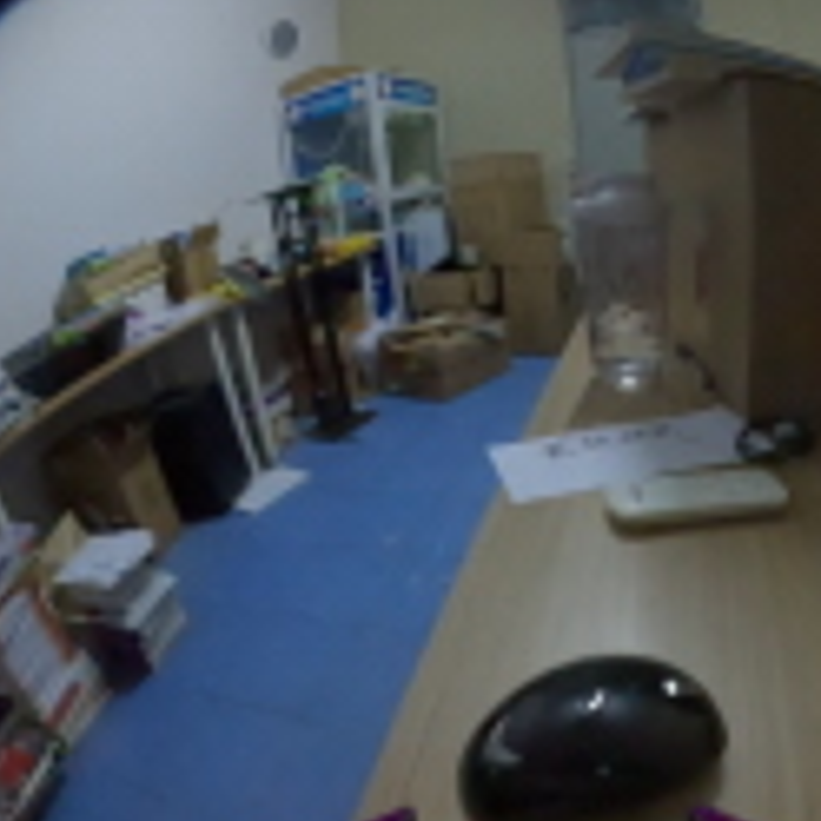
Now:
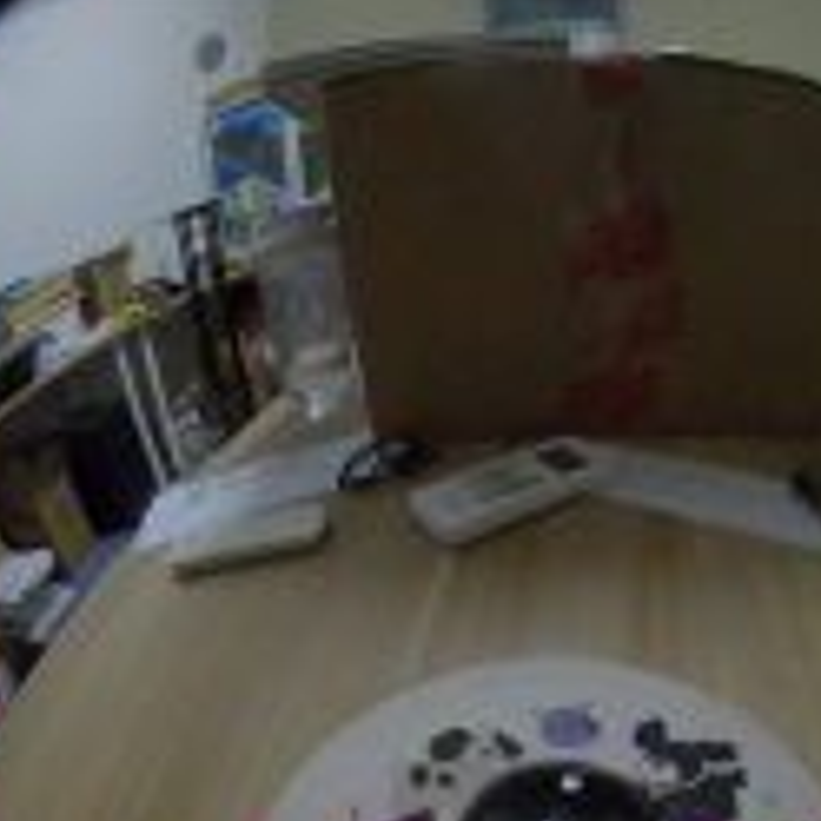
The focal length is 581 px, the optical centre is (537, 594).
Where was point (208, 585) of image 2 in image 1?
[677, 541]
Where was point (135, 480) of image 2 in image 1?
[229, 464]
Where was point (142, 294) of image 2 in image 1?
[233, 274]
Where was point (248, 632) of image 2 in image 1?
[779, 591]
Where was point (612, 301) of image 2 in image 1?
out of view
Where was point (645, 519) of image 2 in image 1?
out of view
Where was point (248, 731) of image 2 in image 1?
out of view
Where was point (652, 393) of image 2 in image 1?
out of view
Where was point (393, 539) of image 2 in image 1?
out of view
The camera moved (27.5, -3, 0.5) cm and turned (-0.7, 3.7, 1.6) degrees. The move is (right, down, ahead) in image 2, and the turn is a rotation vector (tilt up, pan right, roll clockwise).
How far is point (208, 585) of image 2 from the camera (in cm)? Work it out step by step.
Match in image 1: (677, 541)
Lens distortion: too large to triangulate
Depth ≈ 33.3 cm
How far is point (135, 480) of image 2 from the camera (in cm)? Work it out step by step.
Match in image 1: (229, 464)
Lens distortion: too large to triangulate
Depth ≈ 182.7 cm
